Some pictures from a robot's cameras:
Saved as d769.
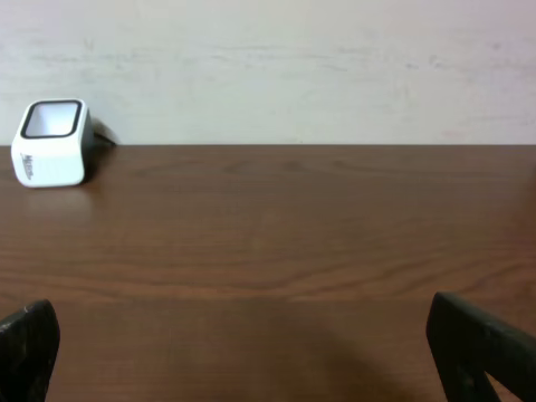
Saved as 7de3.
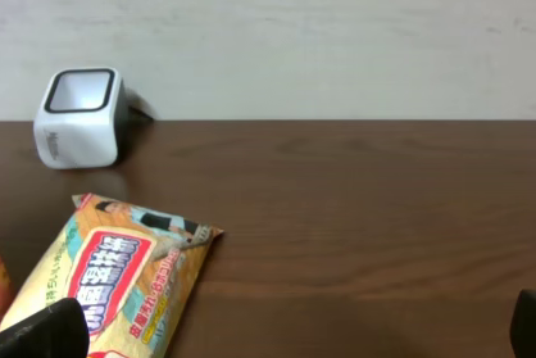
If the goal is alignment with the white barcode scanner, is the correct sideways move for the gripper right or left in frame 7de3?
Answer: left
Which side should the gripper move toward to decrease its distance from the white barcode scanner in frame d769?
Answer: left
